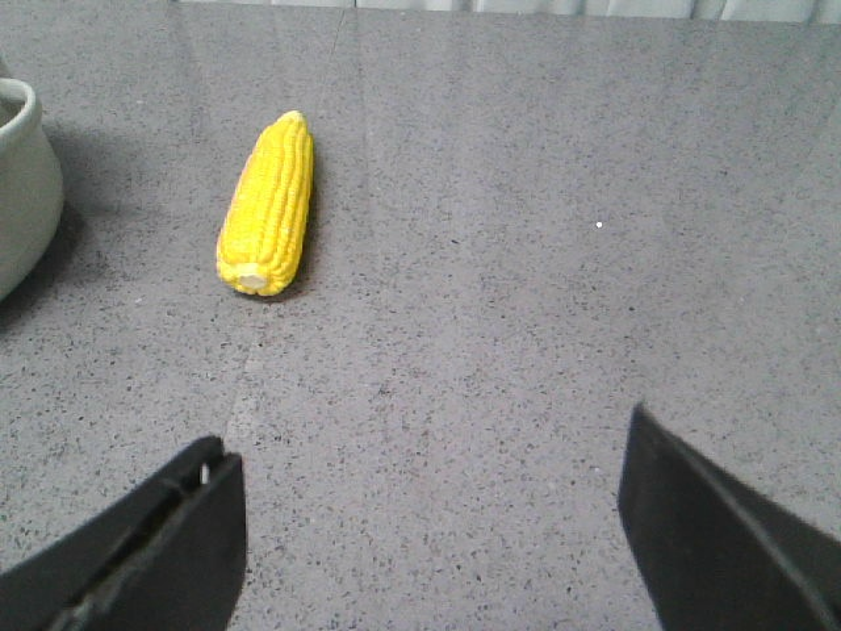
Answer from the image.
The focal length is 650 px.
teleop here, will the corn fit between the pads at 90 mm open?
yes
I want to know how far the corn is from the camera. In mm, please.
393
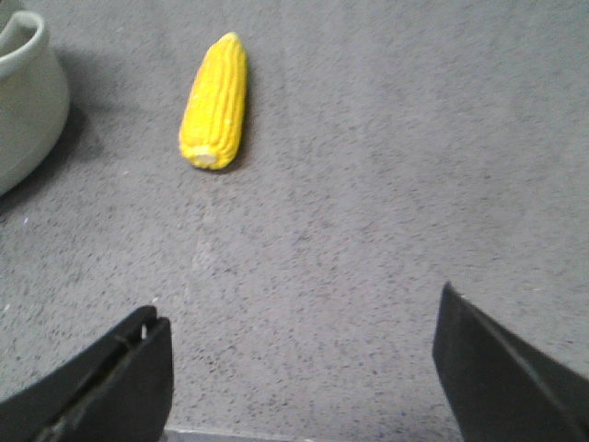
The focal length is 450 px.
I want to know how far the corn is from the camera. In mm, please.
383
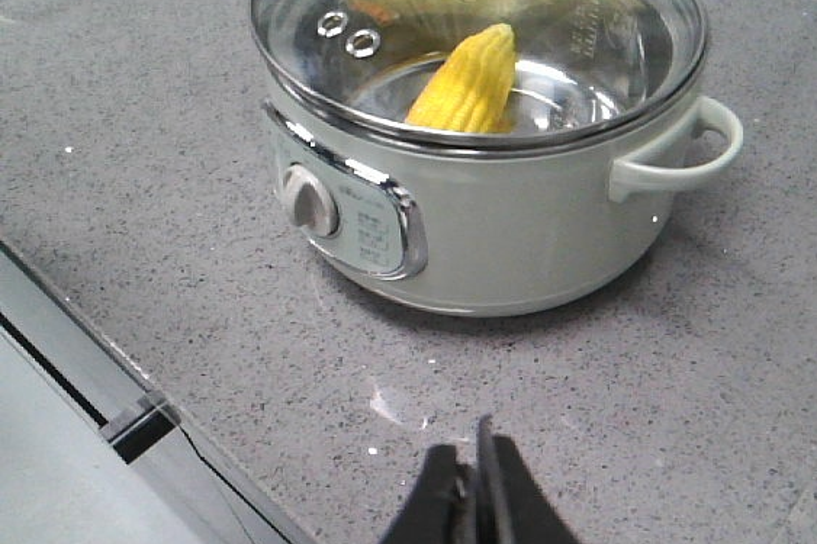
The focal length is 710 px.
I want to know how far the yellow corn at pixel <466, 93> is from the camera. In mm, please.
412
